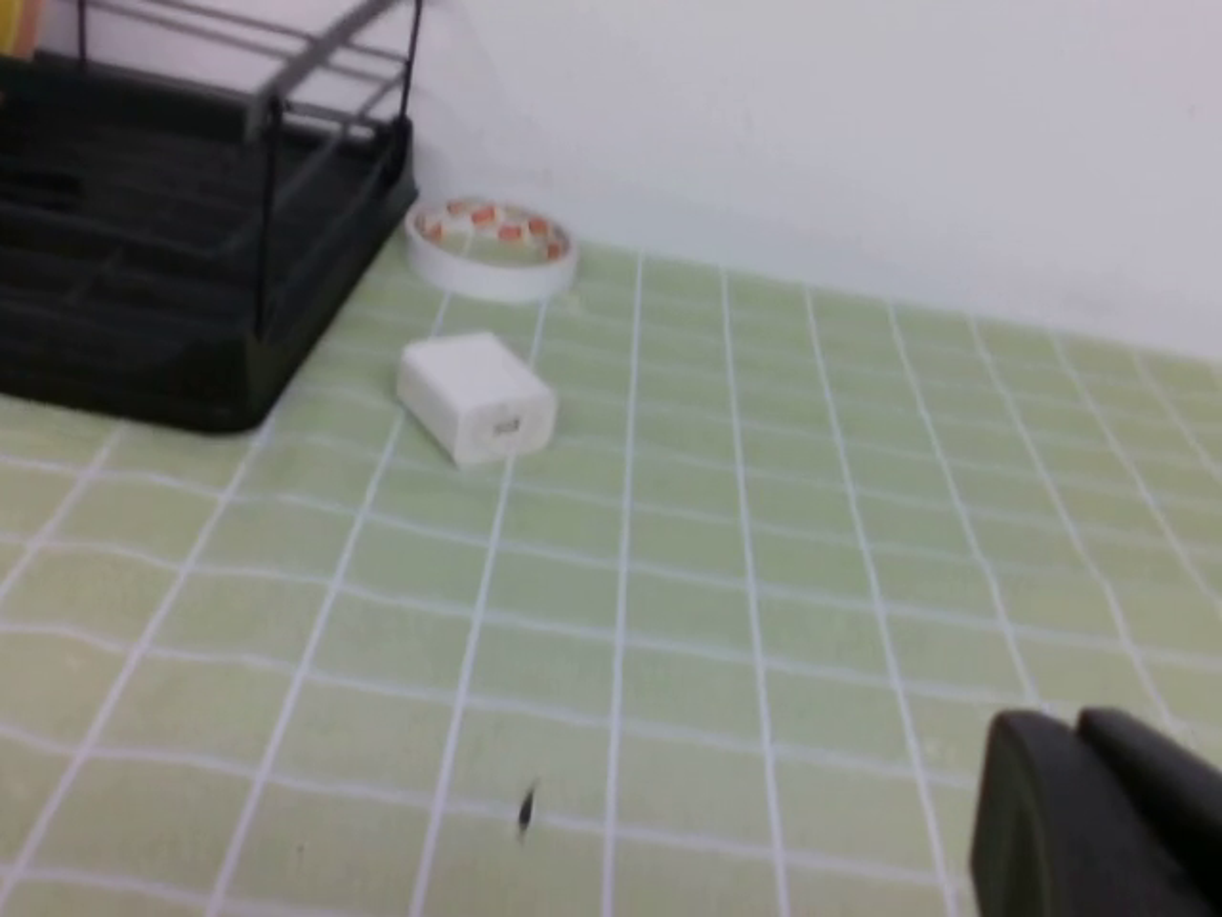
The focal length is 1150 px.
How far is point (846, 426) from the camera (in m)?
0.563
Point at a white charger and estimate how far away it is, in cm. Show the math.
Location: (482, 402)
Edges: (428, 340), (526, 453)
Size in pixels = sqrt((526 - 428)**2 + (453 - 340)**2) = 150 px
Real size ~ 6.4 cm
Distance from the camera = focal length * real size / size in pixels = 1150 * 6.4 / 150 = 49.1 cm
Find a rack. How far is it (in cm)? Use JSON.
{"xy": [193, 228], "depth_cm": 55.1}
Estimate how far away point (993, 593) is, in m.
0.466
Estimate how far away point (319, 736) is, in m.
0.340
